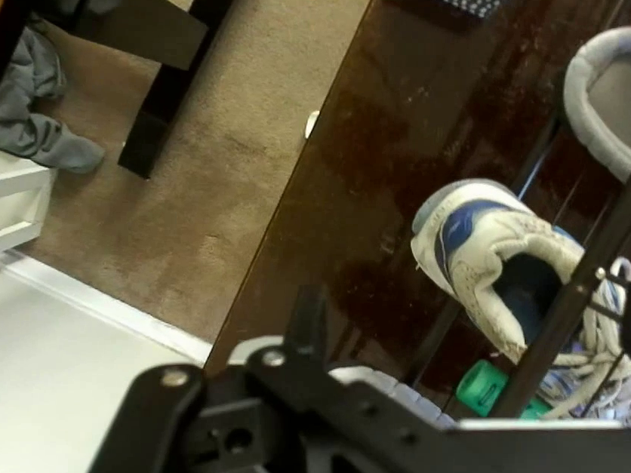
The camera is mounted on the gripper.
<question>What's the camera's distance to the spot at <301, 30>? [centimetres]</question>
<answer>129.0 cm</answer>
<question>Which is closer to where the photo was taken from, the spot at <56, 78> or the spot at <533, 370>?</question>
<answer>the spot at <533, 370></answer>
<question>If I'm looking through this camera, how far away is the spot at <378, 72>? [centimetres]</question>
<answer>54.3 cm</answer>
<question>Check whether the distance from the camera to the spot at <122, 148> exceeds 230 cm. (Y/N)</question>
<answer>N</answer>
